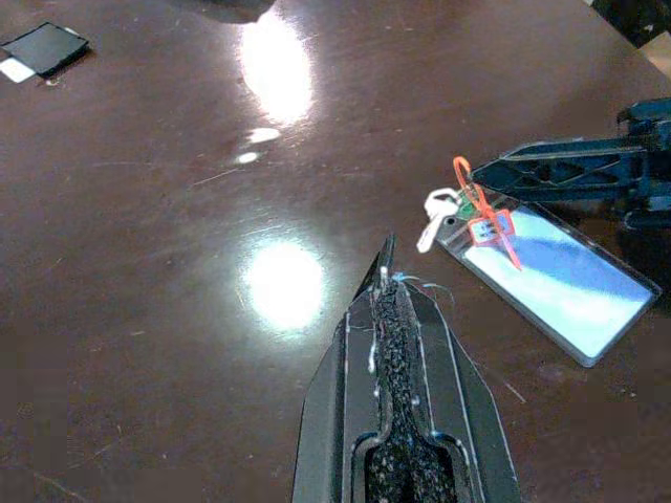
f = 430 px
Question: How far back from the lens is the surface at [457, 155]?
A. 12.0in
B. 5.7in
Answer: A.

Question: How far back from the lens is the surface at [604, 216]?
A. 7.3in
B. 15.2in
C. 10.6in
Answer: C.

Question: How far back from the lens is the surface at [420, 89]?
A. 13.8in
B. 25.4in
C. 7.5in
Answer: A.

